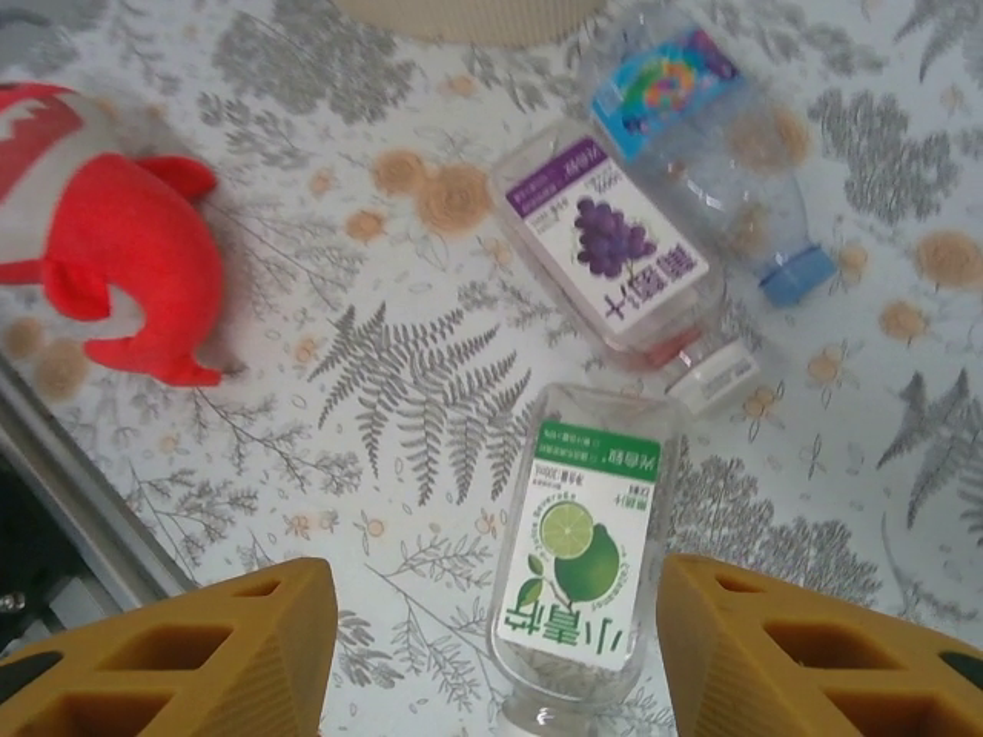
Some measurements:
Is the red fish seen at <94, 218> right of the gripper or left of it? left
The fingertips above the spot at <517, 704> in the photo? yes
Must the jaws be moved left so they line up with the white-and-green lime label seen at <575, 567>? no
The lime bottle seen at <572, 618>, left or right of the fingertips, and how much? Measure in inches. right: 1.2 inches
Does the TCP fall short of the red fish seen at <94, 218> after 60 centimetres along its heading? no
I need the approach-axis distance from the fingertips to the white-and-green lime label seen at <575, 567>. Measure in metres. 0.119 metres
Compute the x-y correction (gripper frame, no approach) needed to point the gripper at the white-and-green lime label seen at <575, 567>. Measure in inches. right: 1.3 inches, down: 4.4 inches
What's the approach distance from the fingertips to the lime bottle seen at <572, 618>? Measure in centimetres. 10.5 centimetres
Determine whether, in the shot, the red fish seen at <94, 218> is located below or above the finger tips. above
